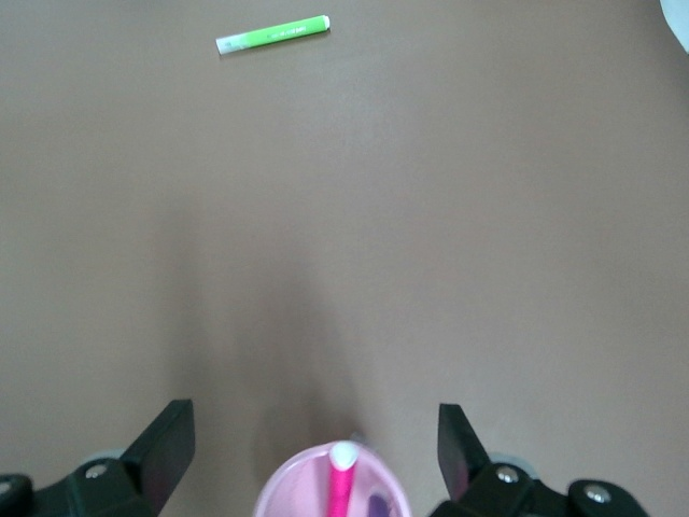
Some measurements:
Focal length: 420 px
Operator: What's the straight distance from the holder at pixel column 283, row 491 over to the point at column 259, row 205?
Robot: 25.6 cm
Operator: The point at column 26, row 150 vs the magenta pen at pixel column 341, row 484: how much deeper into the scene is the first?
Robot: 19.5 cm
Operator: Find the distance between the holder at pixel column 283, row 491 and the camera.
Robot: 25.3 cm
Operator: What's the camera depth reading for the point at column 549, row 242?
Robot: 38.4 cm
Operator: Please determine how far apart the magenta pen at pixel column 341, row 484 and the point at column 487, row 120 are.
Robot: 36.8 cm
Operator: Give the depth of the point at column 487, row 120 relative to the camera.
Robot: 43.4 cm
Operator: How far does the camera sit from the point at column 240, row 155?
Robot: 43.2 cm
